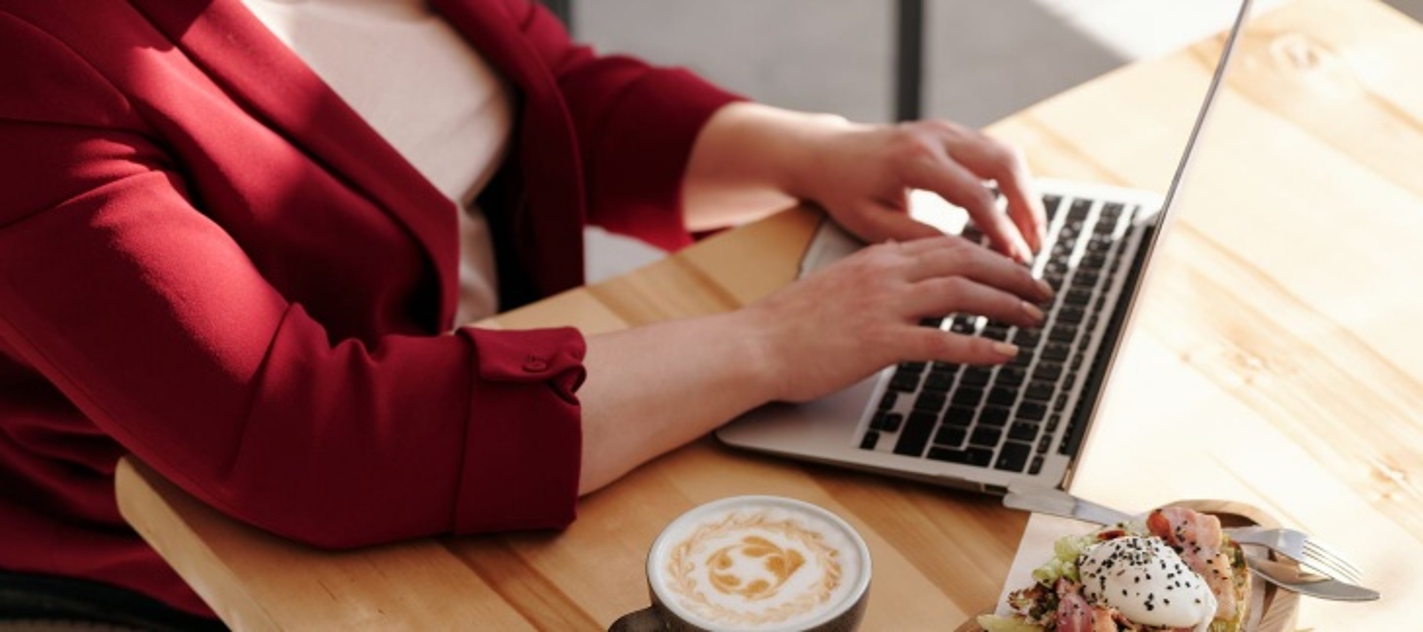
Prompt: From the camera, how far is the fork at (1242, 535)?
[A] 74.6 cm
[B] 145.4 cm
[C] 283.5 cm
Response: [B]

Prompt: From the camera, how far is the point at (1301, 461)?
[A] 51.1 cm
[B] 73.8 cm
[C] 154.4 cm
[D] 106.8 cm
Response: [C]

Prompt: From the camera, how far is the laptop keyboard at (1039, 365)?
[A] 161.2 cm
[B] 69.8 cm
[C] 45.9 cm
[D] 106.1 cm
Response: [A]

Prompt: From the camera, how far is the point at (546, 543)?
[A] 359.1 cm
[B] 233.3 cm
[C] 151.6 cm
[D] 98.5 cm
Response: [C]

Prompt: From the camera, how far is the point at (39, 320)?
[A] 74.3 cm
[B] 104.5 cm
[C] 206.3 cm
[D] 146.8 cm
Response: [D]

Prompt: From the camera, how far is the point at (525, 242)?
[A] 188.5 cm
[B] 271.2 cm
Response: [A]

